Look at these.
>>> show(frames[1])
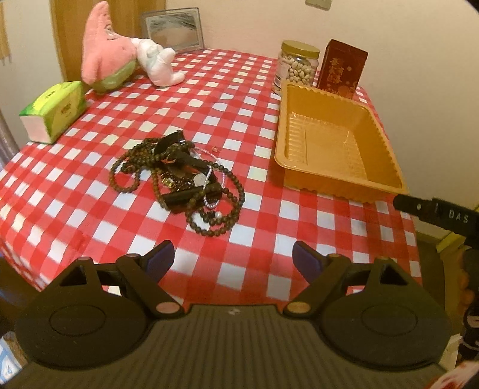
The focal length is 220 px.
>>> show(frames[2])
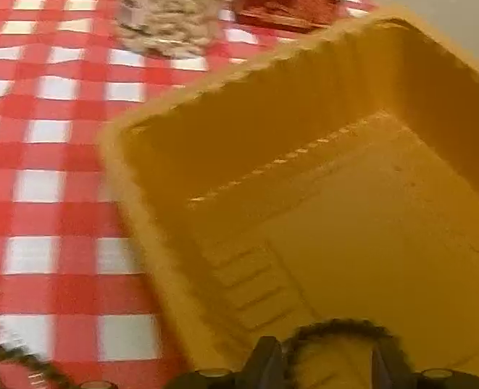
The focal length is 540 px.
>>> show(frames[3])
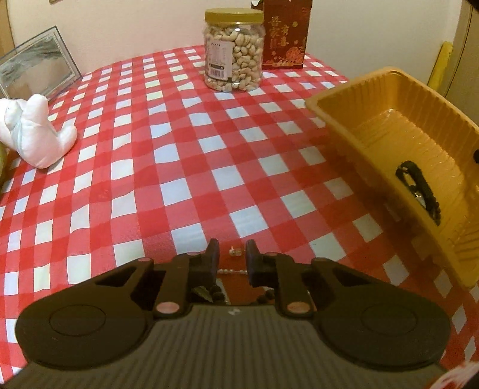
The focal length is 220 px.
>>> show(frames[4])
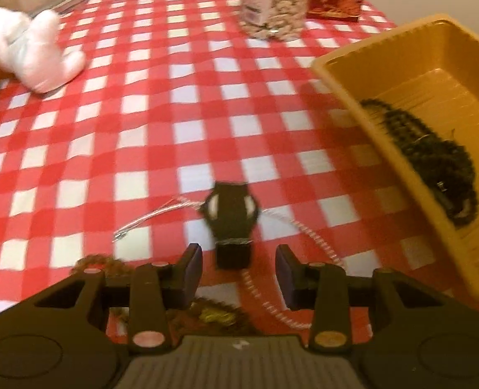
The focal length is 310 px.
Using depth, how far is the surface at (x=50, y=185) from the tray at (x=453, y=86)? 45.6cm
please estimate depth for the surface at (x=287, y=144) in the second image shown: 34.2cm
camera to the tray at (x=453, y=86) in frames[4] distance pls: 30.0cm
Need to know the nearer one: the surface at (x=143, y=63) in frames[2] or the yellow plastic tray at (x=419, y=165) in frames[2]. the yellow plastic tray at (x=419, y=165) in frames[2]
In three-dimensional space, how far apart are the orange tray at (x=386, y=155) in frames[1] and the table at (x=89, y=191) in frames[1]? 48.1cm
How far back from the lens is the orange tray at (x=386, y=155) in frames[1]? 31.9cm
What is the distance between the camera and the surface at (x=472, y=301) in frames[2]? 26.0cm
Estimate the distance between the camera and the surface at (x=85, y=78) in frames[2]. 41.7cm
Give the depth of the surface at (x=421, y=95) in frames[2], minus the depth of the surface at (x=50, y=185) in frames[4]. 8.3cm
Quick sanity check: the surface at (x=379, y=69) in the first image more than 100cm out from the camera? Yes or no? no
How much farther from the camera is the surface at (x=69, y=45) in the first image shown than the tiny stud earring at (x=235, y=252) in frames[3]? 16.6cm
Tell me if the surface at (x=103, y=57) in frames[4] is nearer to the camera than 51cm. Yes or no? yes
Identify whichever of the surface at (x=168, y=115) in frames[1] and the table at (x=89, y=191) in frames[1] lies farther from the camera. the surface at (x=168, y=115) in frames[1]
